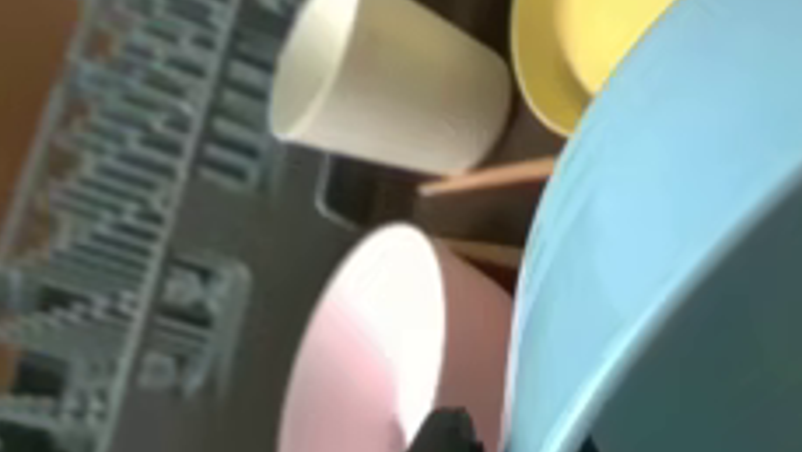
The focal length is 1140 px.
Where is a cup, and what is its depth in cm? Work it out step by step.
Position in the image: (393, 92)
Edge pixels: (290, 40), (498, 133)
Span in the image = sqrt((498 - 290)^2 + (133 - 40)^2) = 228 px
Physical span: about 9.9 cm
Depth = focal length * physical span / span in the image = 1140 * 9.9 / 228 = 49.5 cm
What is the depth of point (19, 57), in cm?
114.8
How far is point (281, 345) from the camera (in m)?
0.53
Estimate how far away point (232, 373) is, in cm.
51.3
